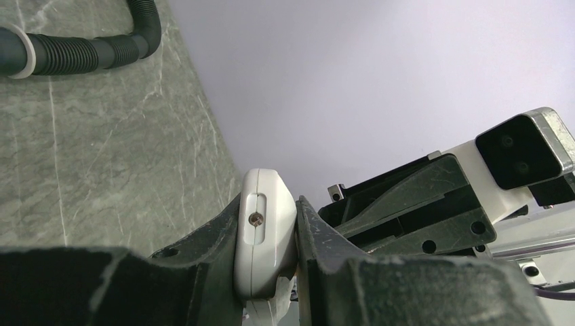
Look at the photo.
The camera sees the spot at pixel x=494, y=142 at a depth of 19 centimetres.
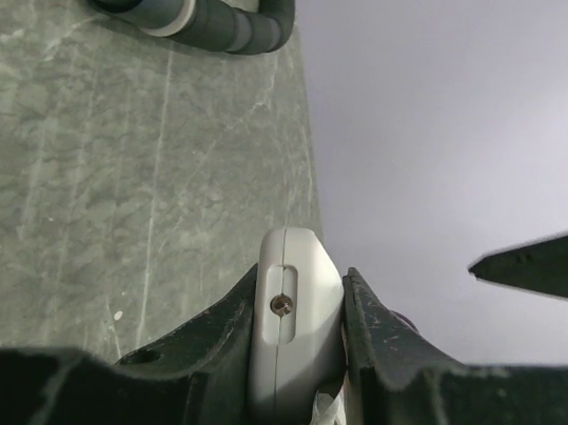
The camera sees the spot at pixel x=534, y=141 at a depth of 70 centimetres.
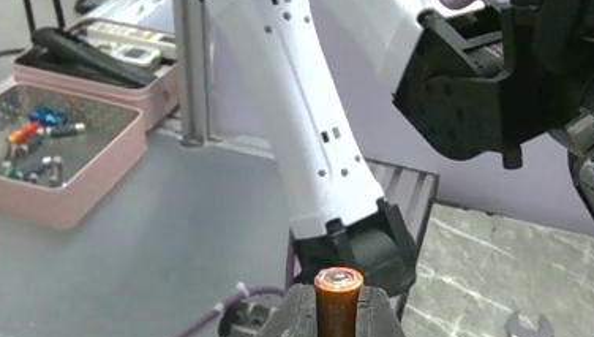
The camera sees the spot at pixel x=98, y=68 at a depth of 91 centimetres.
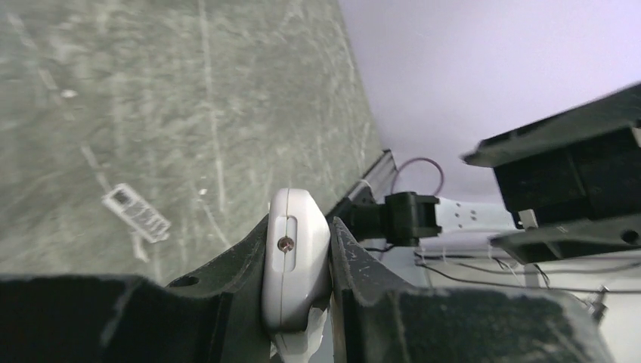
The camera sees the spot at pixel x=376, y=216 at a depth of 55 centimetres.
